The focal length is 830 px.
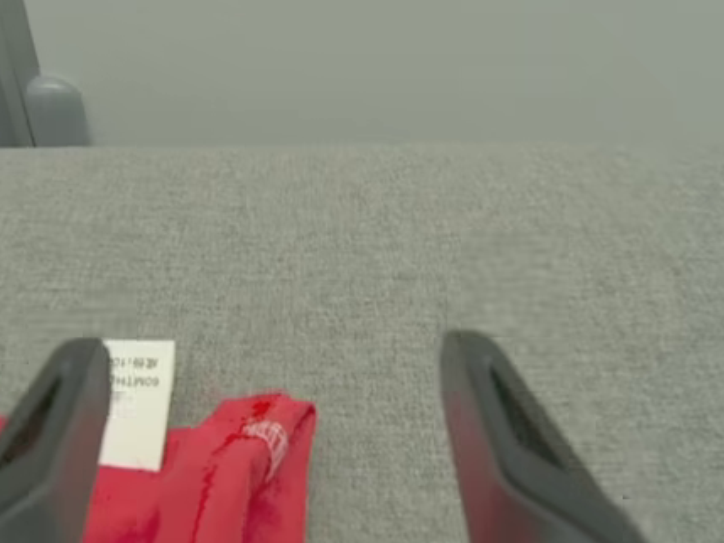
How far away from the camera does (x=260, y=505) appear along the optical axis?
17.3cm

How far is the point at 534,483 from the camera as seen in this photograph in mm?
87

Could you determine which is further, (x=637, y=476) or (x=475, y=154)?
(x=475, y=154)

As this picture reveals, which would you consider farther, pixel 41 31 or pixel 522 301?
pixel 41 31

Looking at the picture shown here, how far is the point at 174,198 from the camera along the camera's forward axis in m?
0.273

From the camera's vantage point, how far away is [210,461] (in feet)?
0.569

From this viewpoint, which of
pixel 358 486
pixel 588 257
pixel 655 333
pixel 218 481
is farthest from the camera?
pixel 588 257

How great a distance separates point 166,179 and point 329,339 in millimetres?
98

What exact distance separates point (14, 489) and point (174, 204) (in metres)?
0.196

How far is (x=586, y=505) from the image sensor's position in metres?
0.084

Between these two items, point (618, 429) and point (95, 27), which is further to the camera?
point (95, 27)

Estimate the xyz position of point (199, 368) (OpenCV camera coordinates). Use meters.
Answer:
(-0.041, 0.025, 0.209)

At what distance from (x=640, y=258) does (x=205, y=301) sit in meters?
0.129

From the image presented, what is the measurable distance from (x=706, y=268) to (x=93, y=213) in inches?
7.36

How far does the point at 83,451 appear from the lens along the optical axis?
9.2 cm

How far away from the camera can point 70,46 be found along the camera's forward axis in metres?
0.551

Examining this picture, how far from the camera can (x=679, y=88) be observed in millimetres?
593

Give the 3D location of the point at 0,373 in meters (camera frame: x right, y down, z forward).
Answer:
(-0.091, 0.026, 0.202)

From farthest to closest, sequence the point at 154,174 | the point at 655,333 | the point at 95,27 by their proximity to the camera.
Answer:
the point at 95,27 → the point at 154,174 → the point at 655,333

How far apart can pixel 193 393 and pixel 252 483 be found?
4.0cm

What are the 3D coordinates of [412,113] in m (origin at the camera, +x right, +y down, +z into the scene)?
(0.035, -0.109, 0.596)

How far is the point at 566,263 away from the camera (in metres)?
0.255
